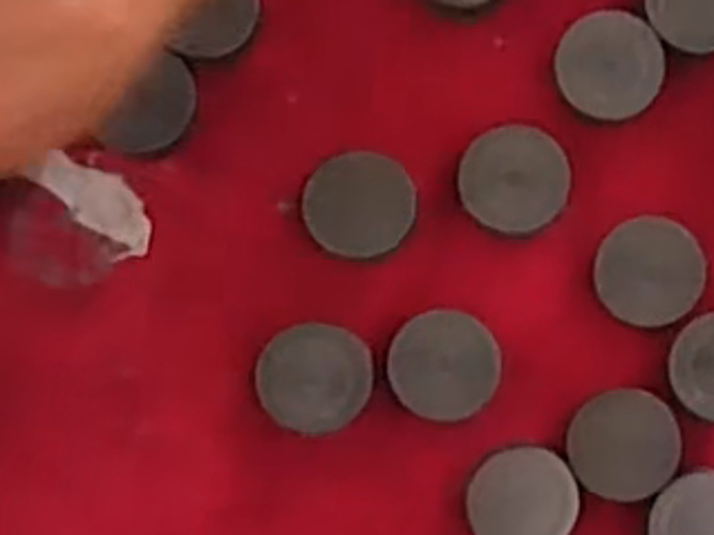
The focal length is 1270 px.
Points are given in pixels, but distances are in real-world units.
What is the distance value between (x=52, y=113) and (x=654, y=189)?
18.2cm

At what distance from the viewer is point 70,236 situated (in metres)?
0.41

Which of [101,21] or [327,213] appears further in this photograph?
[327,213]

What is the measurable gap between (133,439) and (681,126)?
19.1cm

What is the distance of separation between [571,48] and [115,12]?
148 mm

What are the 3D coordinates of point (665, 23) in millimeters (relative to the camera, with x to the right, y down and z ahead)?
(94, -75, 381)

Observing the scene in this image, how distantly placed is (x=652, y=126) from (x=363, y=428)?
0.418 ft

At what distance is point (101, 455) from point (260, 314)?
6.3cm

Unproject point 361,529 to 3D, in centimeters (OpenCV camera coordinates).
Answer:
(0.1, 7.8, 38.1)

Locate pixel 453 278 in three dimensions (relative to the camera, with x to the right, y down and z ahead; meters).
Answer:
(0.029, 0.003, 0.391)

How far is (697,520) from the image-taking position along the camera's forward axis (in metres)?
0.36

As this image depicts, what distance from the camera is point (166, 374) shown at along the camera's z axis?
1.293 feet

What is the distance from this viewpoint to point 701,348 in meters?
0.37

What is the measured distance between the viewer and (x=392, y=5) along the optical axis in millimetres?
404

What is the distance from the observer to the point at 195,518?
1.264 ft

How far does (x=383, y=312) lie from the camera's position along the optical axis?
38.9cm

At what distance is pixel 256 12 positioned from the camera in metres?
0.40

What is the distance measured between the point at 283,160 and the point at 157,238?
45 mm

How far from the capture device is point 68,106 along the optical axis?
295 millimetres

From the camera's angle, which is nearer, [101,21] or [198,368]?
[101,21]

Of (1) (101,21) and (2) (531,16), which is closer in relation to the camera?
(1) (101,21)
